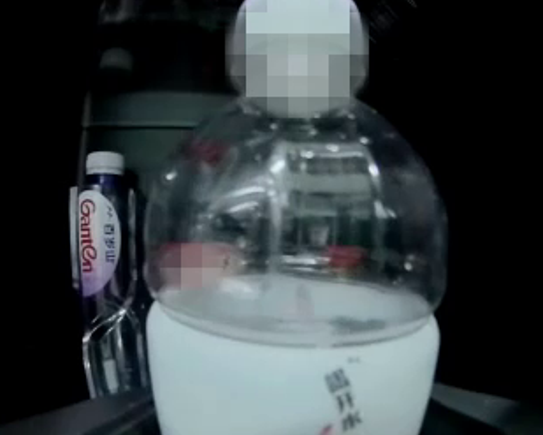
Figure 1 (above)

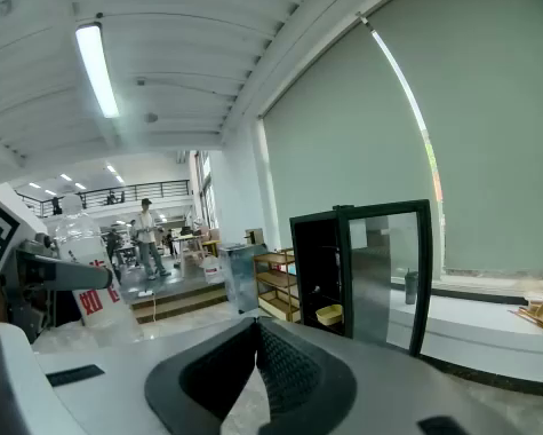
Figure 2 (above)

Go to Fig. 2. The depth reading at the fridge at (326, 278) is one hundred four centimetres.
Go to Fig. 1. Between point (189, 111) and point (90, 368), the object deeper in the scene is point (189, 111).
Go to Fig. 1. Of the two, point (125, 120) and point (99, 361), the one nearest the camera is point (99, 361).
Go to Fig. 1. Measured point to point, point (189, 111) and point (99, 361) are twenty-five centimetres apart.
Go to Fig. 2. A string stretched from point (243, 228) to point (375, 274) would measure two hundred fifty-three centimetres.
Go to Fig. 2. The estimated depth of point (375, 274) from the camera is sixty-nine centimetres.
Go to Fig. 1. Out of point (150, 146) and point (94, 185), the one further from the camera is point (150, 146).
